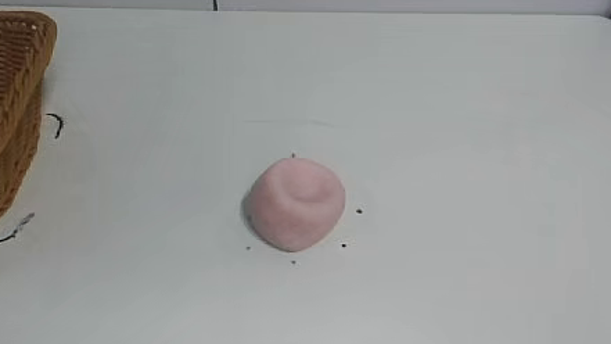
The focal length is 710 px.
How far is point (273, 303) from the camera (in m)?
0.455
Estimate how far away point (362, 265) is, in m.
0.477
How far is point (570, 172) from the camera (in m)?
0.539
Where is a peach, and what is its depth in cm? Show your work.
Location: (293, 204)
Endpoints: (260, 238), (330, 169)
Size in pixels = sqrt((330 - 260)^2 + (238 - 169)^2) = 98 px
Physical size ≈ 6.9 cm
Depth = focal length * physical size / size in pixels = 710 * 6.9 / 98 = 50.0 cm
